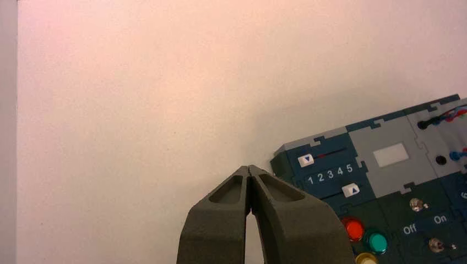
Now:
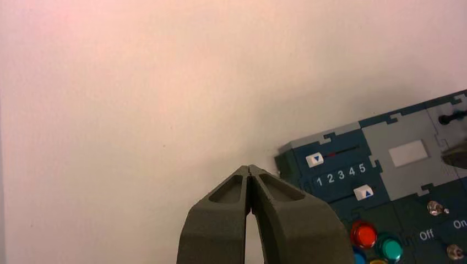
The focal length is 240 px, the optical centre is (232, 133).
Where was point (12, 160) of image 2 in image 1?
[26, 163]
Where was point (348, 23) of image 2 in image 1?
[337, 40]
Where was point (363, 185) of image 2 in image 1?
[350, 183]
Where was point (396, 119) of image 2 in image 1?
[379, 124]
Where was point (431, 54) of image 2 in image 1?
[412, 68]
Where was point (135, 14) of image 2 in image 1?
[143, 31]
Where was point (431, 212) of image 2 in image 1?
[413, 208]
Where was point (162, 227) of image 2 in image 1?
[165, 227]
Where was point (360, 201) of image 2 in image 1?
[348, 198]
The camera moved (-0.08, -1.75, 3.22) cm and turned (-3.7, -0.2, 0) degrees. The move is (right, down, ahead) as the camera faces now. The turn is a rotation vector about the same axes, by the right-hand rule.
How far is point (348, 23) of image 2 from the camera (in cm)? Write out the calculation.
Match in image 1: (337, 40)
Lens distortion: small
With the camera's turn undone = (337, 40) rotated by (3.7, 0.2, 0) degrees = (341, 22)
Shift in x = 341 − 348 = -7 px, too small to triangulate
Depth ≈ 45.4 cm
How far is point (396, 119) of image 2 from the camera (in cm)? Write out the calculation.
Match in image 1: (379, 124)
Lens distortion: small
With the camera's turn undone = (379, 124) rotated by (3.7, 0.2, 0) degrees = (381, 108)
Shift in x = 381 − 396 = -15 px
Pixels from centre = 381 − 232 = 149 px
Depth = (focal length × move right − pixels from centre × move ahead) ÷ shift = (240 × (-0.08) − 149 × 3.22) ÷ (-15) = (-19.2 − 479.78) ÷ (-15) = -498.98 ÷ (-15) = 33.3 cm
